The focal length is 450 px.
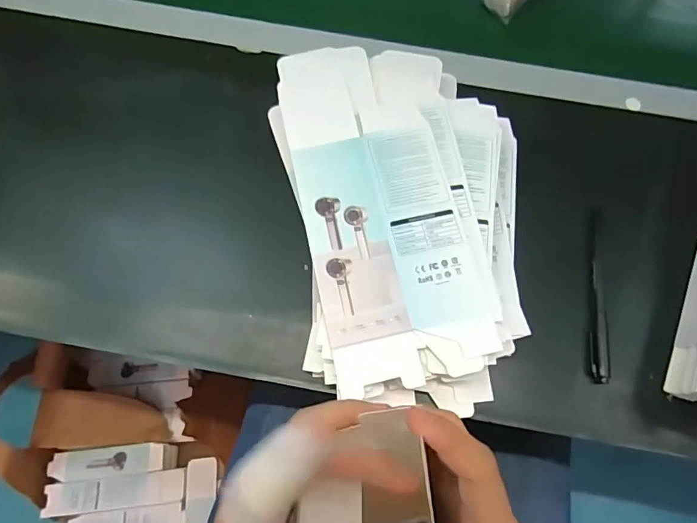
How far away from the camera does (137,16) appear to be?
23.77 inches

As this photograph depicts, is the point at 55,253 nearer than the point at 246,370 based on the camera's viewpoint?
No

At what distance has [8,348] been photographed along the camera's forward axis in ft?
4.01

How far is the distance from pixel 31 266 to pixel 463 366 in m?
0.53

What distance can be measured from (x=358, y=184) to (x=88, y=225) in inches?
17.21

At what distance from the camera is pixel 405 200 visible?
0.35m

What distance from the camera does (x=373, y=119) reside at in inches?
14.65

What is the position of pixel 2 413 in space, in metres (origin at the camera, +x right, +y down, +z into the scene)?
(-0.680, 0.300, 0.939)

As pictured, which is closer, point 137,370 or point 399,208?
point 399,208

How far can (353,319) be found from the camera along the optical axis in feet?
1.04

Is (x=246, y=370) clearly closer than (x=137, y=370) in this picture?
Yes

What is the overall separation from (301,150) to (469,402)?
234mm

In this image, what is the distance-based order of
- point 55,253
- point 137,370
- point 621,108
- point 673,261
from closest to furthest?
point 673,261 → point 621,108 → point 55,253 → point 137,370

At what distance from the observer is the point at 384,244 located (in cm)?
33.4

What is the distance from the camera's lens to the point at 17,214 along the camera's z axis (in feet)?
1.78

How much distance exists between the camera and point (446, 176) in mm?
352

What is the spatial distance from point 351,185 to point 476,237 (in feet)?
0.34

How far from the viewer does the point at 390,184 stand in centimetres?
35.0

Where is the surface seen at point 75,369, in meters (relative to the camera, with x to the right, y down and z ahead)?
(-0.568, 0.226, 0.983)

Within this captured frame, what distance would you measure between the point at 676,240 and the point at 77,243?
2.211ft

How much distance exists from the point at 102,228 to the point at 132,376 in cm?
51.1

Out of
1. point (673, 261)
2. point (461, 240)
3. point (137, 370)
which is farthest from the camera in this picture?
point (137, 370)

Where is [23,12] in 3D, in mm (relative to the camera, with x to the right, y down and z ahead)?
(-344, -265, 504)
